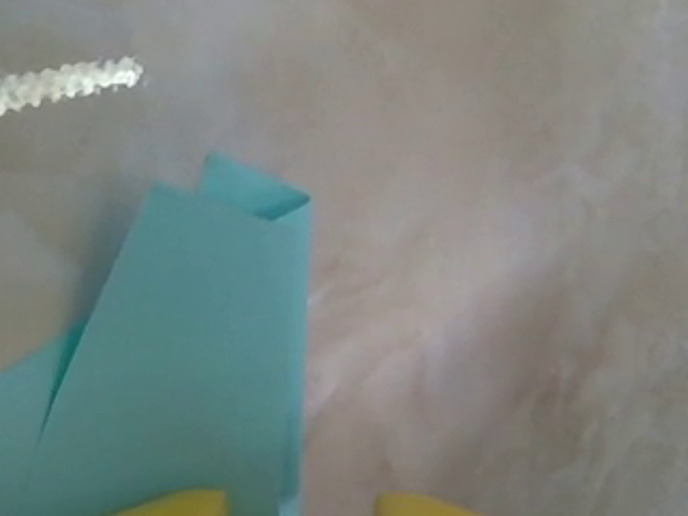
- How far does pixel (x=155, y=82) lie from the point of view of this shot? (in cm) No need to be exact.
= 8
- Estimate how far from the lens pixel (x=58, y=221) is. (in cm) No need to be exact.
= 8
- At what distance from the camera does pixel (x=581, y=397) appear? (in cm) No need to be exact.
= 16
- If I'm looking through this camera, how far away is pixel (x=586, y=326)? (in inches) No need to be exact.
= 6
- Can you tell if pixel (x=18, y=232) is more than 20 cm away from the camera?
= No
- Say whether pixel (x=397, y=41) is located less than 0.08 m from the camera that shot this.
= No
